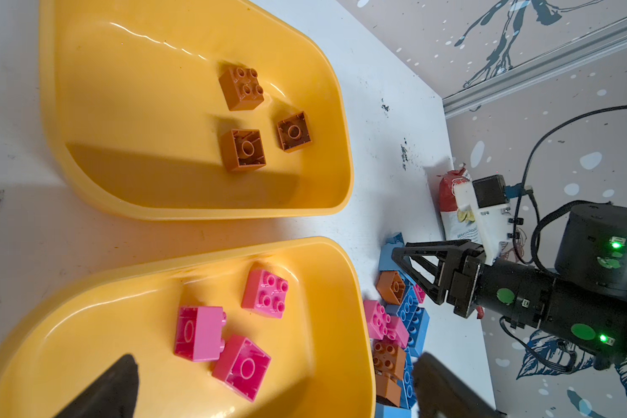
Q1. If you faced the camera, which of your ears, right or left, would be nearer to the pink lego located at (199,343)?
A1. right

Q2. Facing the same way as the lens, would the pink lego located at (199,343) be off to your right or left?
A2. left

